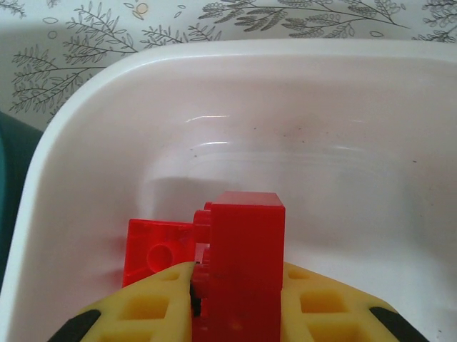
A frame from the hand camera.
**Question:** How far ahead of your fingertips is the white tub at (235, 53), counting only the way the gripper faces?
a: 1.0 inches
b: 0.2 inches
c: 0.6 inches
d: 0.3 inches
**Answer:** a

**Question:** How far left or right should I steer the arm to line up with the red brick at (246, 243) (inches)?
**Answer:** right by 0.1 inches

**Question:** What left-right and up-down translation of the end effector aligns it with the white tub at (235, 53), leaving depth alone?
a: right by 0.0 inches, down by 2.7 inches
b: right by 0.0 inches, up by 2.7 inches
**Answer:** b

